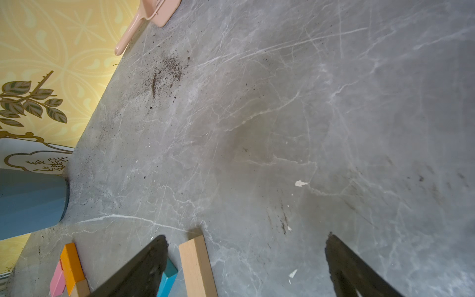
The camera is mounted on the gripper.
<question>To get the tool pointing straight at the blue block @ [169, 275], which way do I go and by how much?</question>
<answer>Needs 8.5 centimetres to the left and 11.6 centimetres down to point at the blue block @ [169, 275].</answer>
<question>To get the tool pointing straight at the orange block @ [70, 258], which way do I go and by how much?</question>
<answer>Needs 32.7 centimetres to the left and 22.2 centimetres down to point at the orange block @ [70, 258].</answer>
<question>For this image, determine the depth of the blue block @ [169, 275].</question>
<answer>Its depth is about 18.9 centimetres.</answer>
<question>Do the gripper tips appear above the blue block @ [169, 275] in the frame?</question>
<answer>Yes.</answer>
